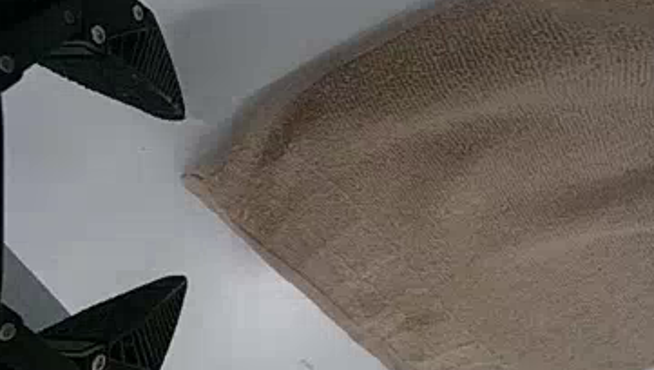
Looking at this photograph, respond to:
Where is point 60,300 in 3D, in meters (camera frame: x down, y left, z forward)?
(0.077, 0.179, 0.262)

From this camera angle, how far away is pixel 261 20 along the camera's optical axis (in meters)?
0.189

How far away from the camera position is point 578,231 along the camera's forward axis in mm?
238

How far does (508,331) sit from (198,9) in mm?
282

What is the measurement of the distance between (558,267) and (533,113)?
0.111m

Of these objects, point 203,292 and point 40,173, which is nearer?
point 40,173

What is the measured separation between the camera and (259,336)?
0.914ft

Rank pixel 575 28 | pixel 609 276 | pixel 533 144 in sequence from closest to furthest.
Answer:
pixel 575 28
pixel 533 144
pixel 609 276

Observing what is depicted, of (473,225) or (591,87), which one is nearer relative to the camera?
(591,87)

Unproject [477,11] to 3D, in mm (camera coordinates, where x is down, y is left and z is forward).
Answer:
(-84, -73, 192)

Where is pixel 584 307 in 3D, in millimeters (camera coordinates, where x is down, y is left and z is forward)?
(85, -180, 268)

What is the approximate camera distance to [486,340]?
28.1 cm

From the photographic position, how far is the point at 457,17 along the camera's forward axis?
0.193 meters

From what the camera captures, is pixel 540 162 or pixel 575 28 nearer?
pixel 575 28

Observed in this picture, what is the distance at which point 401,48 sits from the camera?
0.646 ft

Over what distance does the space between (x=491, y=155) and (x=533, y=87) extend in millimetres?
40

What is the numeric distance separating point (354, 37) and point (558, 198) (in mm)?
151

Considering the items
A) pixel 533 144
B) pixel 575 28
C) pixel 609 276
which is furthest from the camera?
pixel 609 276

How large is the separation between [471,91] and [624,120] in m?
0.087

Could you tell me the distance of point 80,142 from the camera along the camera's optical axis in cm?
21.7

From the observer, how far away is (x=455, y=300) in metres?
0.264

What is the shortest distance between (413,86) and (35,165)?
21.3 centimetres

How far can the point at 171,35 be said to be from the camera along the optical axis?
0.639 feet
